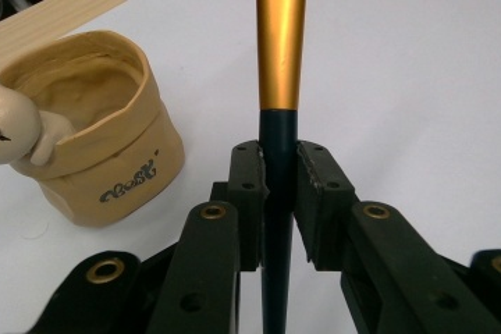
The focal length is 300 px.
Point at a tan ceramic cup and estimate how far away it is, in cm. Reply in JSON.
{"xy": [86, 80], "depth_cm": 17.1}
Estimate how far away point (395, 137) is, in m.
0.207
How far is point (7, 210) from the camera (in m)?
0.191
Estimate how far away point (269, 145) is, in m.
0.091
